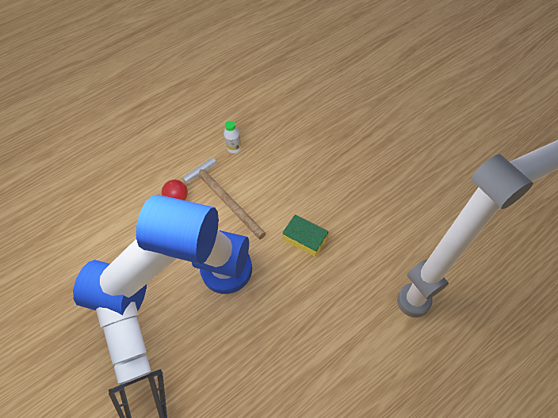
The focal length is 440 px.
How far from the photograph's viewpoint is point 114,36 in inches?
66.86

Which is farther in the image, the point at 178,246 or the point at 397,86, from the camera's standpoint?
the point at 397,86

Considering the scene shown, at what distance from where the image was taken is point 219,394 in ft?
3.285

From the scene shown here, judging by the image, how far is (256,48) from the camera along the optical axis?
1.623 meters

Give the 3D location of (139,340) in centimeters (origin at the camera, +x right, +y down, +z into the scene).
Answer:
(-28.5, 26.7, 90.1)

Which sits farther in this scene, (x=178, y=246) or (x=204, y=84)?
(x=204, y=84)

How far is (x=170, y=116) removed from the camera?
4.788ft

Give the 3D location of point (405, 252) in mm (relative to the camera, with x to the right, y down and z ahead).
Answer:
(330, 115, 1168)

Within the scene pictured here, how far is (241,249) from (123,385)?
0.371 meters

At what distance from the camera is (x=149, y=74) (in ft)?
5.166

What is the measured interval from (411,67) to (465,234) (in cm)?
92.8

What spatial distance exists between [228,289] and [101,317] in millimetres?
313

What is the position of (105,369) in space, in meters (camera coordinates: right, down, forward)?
(-0.408, 0.376, 1.039)

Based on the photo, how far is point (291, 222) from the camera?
3.884ft

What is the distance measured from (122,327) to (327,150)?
78.0 cm

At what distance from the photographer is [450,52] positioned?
1.568 metres

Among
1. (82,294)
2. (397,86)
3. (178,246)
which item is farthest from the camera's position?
(397,86)

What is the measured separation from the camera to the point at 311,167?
1326 mm

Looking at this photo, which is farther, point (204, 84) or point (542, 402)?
point (204, 84)

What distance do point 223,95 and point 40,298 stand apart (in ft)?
2.744

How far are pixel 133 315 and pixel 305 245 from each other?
45.6 cm

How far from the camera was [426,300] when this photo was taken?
106.3 cm

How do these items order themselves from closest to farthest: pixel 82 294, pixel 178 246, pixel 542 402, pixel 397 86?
1. pixel 178 246
2. pixel 82 294
3. pixel 542 402
4. pixel 397 86
